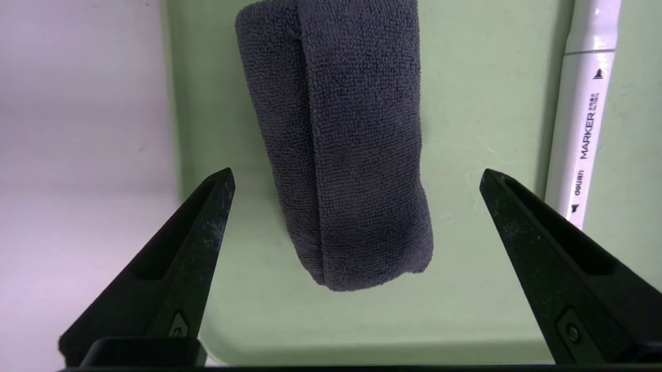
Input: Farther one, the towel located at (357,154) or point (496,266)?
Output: Point (496,266).
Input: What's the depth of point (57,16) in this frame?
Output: Approx. 14 cm.
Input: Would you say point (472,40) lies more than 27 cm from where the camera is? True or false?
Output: False.
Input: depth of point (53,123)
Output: Approx. 15 cm.
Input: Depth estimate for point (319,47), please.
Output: Approx. 10 cm.
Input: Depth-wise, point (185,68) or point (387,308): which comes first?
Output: Point (185,68).
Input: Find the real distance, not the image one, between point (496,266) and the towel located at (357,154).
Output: Approx. 12 cm.
